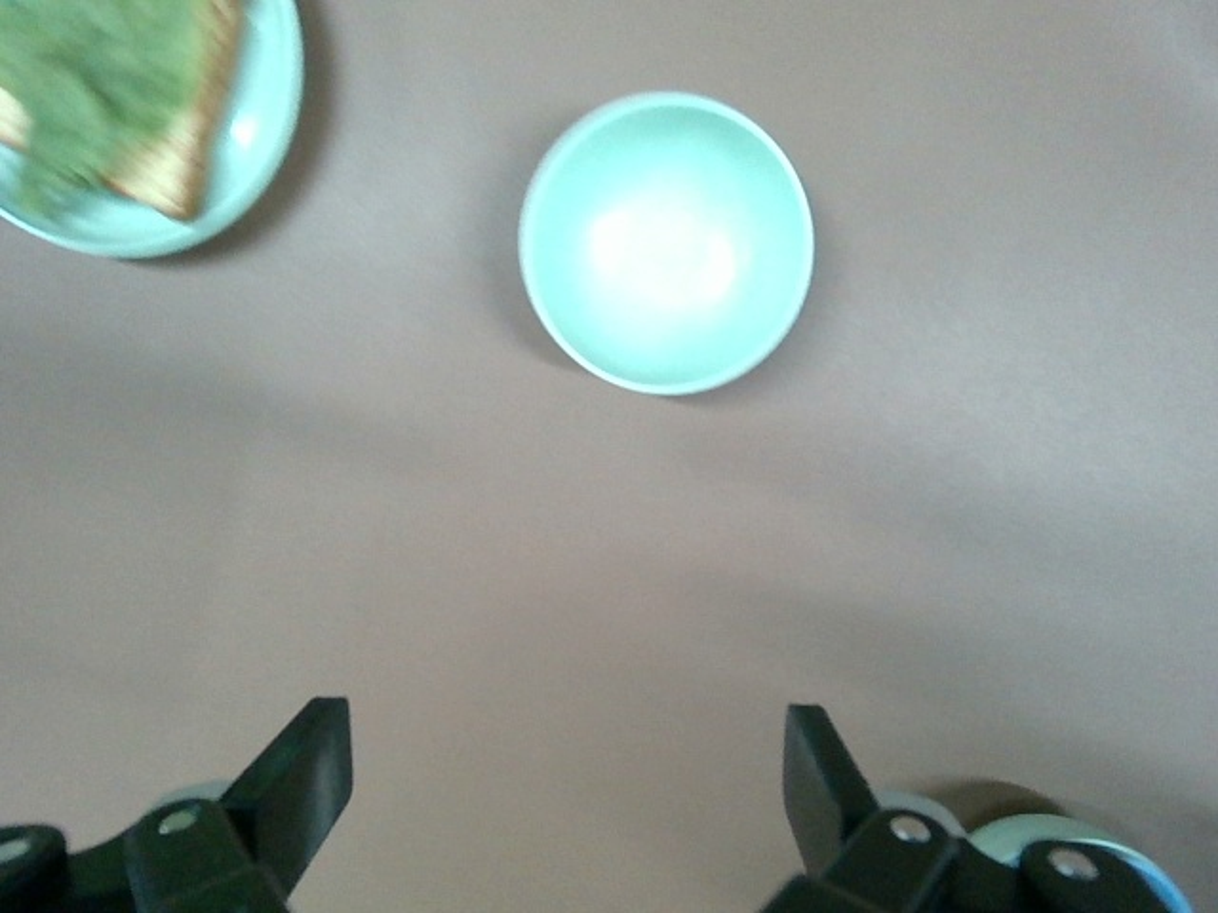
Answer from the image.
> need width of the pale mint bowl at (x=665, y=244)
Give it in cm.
About 13.8 cm.
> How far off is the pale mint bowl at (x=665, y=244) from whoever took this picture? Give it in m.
About 0.383 m.
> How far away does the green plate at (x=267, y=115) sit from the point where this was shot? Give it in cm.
About 37.5 cm.
